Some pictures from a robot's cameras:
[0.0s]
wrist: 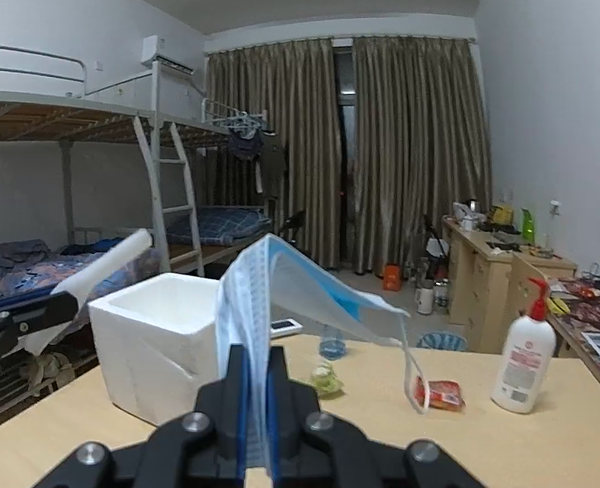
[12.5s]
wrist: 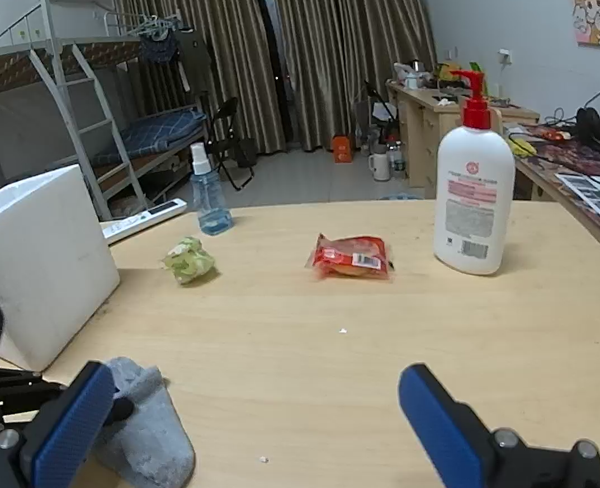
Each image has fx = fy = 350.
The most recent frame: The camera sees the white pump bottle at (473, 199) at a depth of 1 foot.
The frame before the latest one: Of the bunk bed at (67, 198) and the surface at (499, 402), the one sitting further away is the bunk bed at (67, 198).
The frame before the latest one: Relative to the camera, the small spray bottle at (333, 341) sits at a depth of 2 feet.
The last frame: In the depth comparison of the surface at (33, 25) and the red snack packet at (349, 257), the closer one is the red snack packet at (349, 257).
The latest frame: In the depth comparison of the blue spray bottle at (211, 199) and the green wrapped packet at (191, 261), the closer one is the green wrapped packet.
